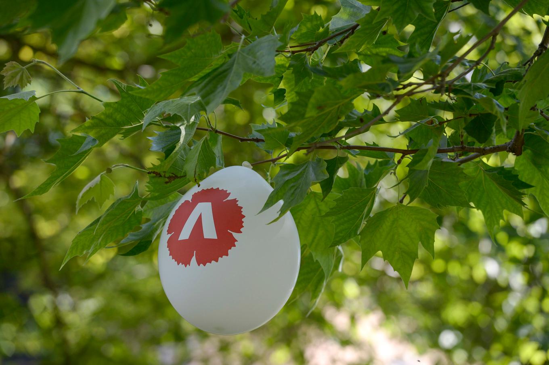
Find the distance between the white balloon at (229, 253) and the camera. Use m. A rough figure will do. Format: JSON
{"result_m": 1.3}
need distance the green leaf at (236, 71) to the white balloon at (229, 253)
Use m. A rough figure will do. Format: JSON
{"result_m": 0.4}
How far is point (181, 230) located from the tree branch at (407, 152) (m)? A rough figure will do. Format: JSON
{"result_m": 0.4}
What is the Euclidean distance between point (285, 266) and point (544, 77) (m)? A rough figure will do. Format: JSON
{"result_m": 0.6}
